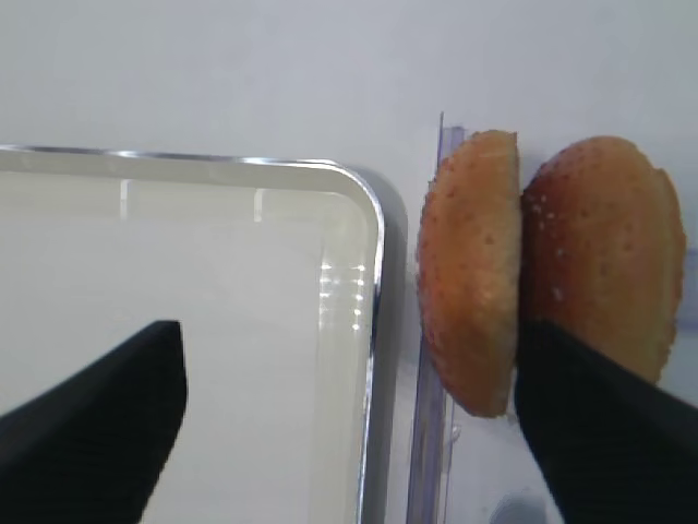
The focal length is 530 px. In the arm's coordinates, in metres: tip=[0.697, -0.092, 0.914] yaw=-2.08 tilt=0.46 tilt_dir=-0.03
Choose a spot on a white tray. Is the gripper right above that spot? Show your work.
White tray: pixel (365, 329)
Going straight down, the gripper lands at: (408, 306)
Gap right in the picture ≈ -0.019 m
Gap up in the picture ≈ -0.011 m
Picture right, in the arm's axes = (cos(yaw), sin(yaw)) = (cos(-2.08), sin(-2.08)) = (-0.487, -0.873)
Picture up, in the arm's axes = (-sin(yaw), cos(yaw)) = (0.873, -0.487)
Move = gap right × picture right + gap up × picture up = -0.019 × (-0.487, -0.873) + (-0.011) × (0.873, -0.487) = (0.000, 0.022) m
Target = tip + move = (0.697, -0.092) + (0.000, 0.022) = (0.697, -0.070) m
Length of the move = √(0.000² + 0.022²) = 0.022 m
Lined up (within 0.02 m)? 0.022 ≥ 0.02, so no
